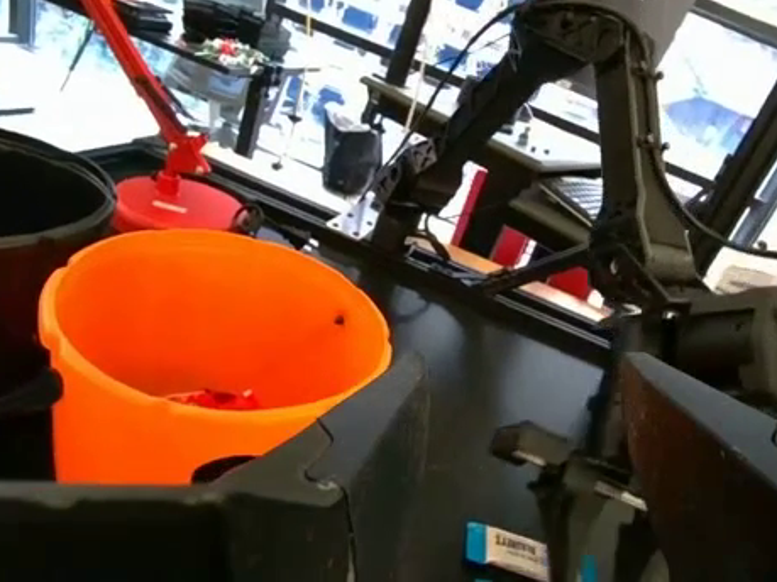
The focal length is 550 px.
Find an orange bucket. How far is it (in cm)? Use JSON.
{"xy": [183, 310], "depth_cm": 36.1}
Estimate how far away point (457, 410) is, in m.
0.520
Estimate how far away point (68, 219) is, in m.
0.391
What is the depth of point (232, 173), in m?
0.780
